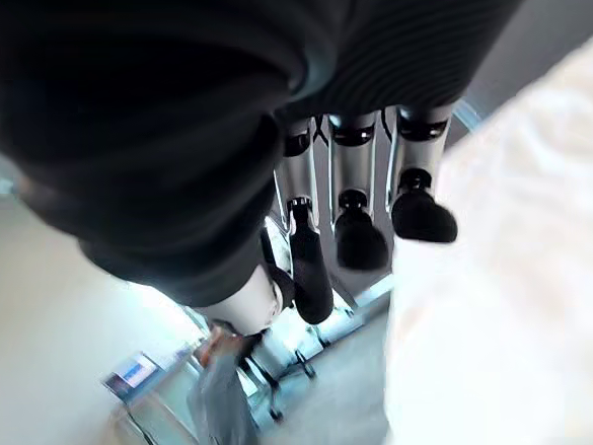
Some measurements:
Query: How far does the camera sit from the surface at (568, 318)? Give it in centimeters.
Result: roughly 19.2 centimeters
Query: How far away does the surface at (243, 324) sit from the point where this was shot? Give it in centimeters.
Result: roughly 10.8 centimeters
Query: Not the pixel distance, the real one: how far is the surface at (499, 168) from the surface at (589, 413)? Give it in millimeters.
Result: roughly 421 millimeters
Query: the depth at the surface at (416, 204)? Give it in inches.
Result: roughly 4.5 inches
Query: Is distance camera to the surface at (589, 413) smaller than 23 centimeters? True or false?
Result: true
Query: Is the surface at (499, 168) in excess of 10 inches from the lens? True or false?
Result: true
